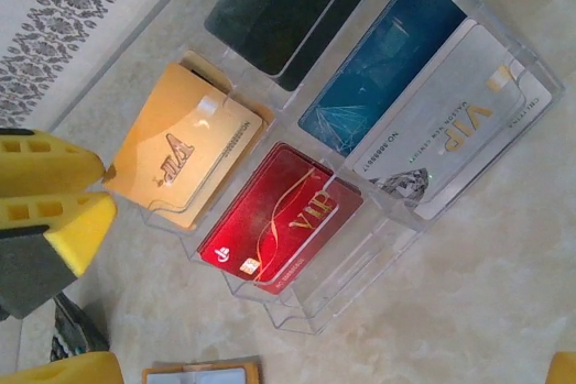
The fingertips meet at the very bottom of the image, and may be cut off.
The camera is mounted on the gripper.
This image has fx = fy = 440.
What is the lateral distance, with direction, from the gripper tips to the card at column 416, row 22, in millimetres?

Right by 37 mm.

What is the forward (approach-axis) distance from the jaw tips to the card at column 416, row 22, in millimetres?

137 mm.

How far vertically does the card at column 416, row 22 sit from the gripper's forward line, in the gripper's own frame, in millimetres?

Up by 65 mm.

